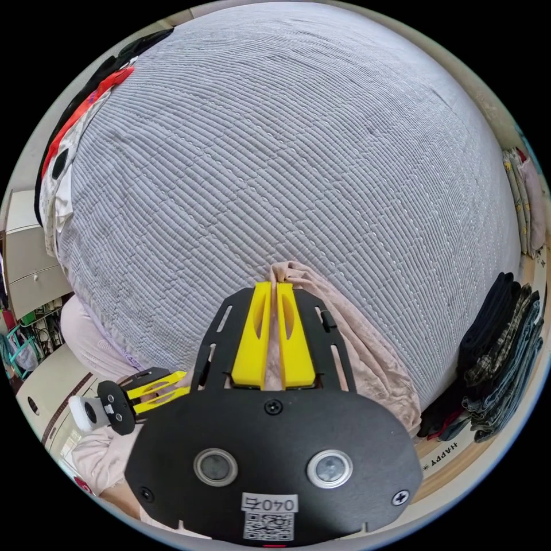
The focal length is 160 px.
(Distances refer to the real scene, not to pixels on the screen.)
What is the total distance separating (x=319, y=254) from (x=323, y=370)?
0.437 feet

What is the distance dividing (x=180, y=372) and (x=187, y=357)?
0.044 metres

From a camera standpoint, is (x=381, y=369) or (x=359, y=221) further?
(x=381, y=369)

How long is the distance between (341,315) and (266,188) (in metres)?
0.166

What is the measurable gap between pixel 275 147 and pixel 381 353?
303mm

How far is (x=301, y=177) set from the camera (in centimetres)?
15.3

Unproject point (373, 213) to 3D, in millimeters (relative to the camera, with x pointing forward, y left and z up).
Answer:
(166, -120, 82)

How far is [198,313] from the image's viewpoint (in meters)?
0.180

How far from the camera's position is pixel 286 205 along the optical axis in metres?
0.159

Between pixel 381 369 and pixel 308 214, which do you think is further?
pixel 381 369

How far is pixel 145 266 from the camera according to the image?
163 millimetres

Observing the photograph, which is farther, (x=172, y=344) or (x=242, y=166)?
(x=172, y=344)

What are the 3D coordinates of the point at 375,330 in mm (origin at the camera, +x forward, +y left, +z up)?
(193, -138, -69)

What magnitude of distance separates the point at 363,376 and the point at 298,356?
0.220m

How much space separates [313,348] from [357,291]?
0.144 metres

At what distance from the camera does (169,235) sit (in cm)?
15.6

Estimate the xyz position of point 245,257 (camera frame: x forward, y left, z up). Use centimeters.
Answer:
(16.9, 3.2, 2.5)

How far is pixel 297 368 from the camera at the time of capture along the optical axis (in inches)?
2.47

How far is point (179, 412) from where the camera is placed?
0.039m

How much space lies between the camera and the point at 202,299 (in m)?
0.177

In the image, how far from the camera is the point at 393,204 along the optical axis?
0.164m
